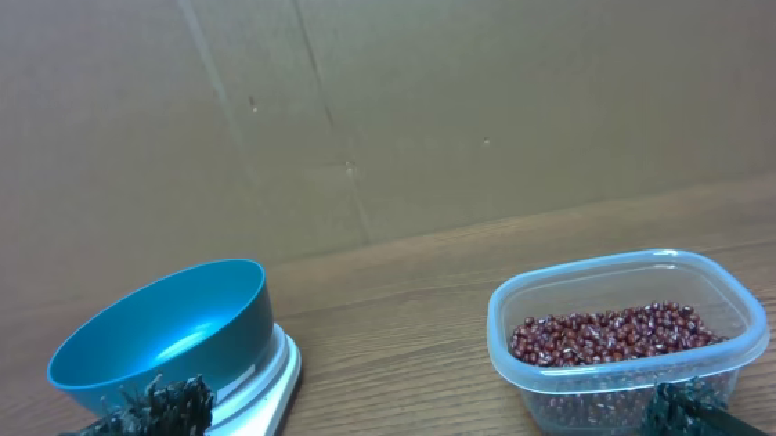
1. The gripper should back off from the white scale at 255,399; which way should it move sideways?
right
2. In the image, does the gripper appear to the left of the blue bowl at 183,330?
no
3. Ignoring horizontal offset, is the white scale at 255,399 down or up from the blue bowl at 183,330 in the frame?
down
4. With a forward move of 700 mm, do the fingertips end up beyond where they'd be level with the blue bowl at 183,330?
yes
